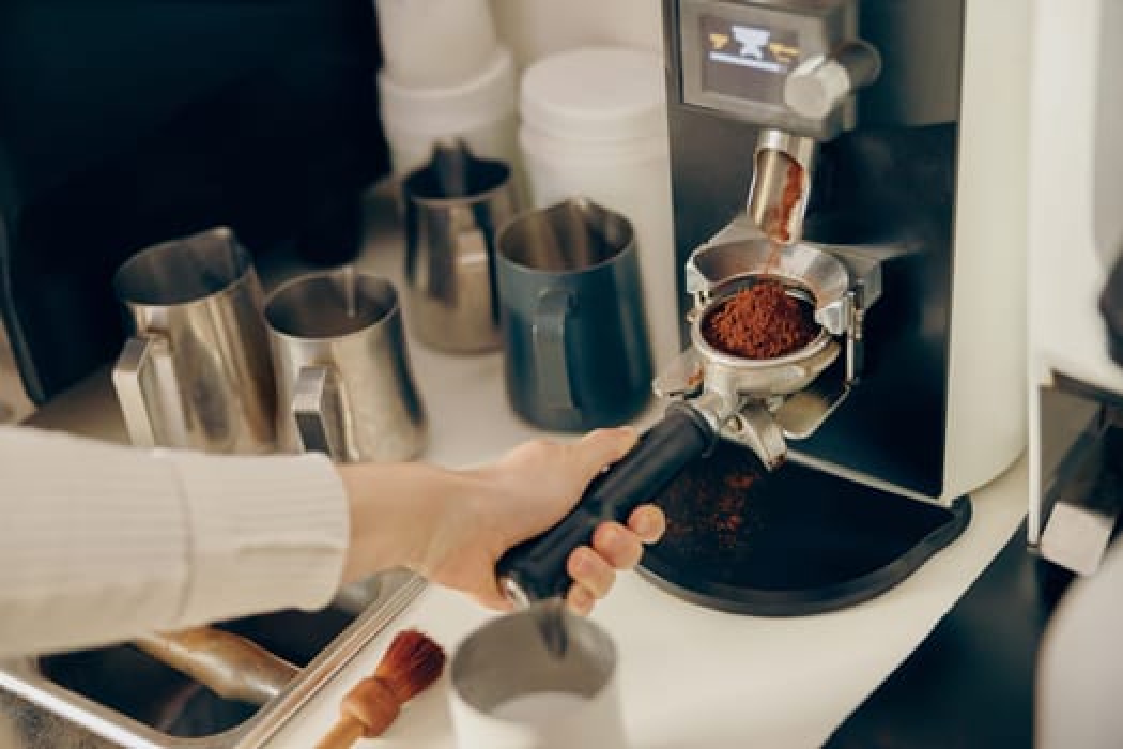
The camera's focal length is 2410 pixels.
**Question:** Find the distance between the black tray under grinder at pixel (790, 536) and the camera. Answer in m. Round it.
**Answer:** Maybe 1.3 m.

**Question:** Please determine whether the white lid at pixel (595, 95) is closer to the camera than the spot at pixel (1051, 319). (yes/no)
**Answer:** no

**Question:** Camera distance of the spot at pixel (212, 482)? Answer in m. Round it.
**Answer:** 1.1 m or so.

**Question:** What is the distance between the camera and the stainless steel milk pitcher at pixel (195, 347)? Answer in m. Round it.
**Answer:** About 1.4 m.

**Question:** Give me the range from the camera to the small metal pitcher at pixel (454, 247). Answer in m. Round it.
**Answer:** Depth: 1.5 m.

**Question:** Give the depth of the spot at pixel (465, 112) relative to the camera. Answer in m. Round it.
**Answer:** The camera is 1.6 m from the spot at pixel (465, 112).

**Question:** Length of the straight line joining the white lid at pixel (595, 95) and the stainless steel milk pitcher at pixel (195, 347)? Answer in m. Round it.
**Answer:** Just about 0.3 m.

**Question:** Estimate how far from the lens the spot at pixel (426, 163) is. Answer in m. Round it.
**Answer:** The spot at pixel (426, 163) sits about 1.6 m away.

